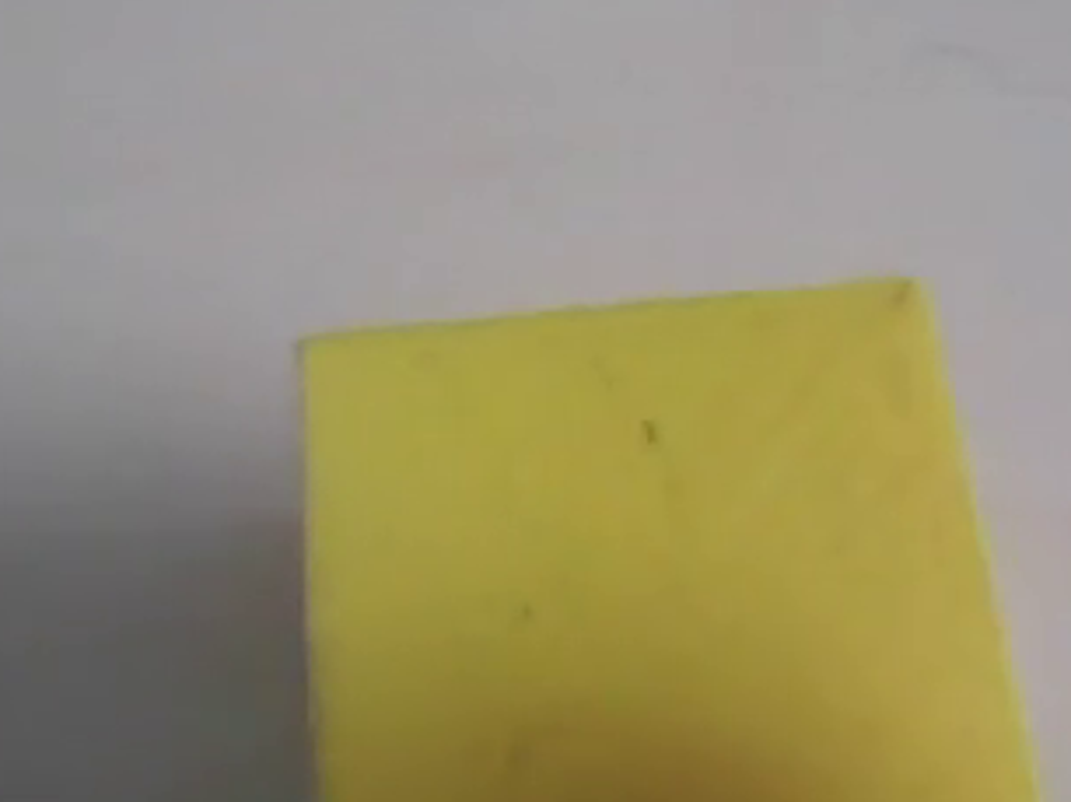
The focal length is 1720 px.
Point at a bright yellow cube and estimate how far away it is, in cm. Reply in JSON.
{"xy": [670, 716], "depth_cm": 14.5}
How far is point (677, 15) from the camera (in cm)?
24.3
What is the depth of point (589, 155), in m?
0.234
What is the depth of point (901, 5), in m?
0.245
